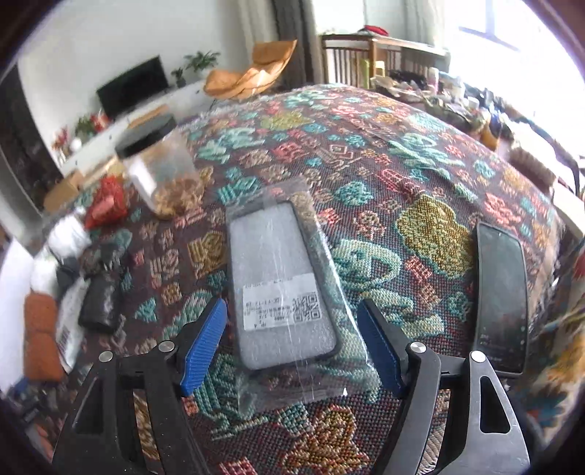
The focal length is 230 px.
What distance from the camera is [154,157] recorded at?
0.20m

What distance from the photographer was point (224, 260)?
0.22 meters

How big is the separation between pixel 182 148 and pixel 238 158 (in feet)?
0.36

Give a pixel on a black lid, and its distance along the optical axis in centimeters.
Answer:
(146, 136), 18.1 centimeters

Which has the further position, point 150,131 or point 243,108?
point 243,108

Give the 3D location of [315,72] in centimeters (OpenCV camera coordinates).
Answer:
(28.5, -184.5, 193.8)

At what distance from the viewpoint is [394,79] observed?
25.78 inches

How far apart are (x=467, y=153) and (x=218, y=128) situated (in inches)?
20.08

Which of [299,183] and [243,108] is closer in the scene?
[299,183]

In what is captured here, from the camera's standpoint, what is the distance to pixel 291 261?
0.630 feet

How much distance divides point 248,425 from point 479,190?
374 millimetres

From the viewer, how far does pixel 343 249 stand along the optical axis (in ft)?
0.67

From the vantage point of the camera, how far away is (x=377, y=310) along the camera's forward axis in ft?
0.31

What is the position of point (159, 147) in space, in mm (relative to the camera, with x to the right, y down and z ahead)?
(-141, -103, 201)

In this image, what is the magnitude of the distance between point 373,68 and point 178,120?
2163 mm

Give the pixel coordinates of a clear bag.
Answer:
(280, 289)

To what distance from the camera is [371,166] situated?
0.28 meters

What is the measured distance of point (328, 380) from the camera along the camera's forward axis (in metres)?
0.14

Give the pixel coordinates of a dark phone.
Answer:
(501,296)

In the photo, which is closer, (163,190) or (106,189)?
(163,190)

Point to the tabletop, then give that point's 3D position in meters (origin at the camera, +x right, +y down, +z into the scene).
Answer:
(421, 172), at (0.180, -0.095, 0.260)
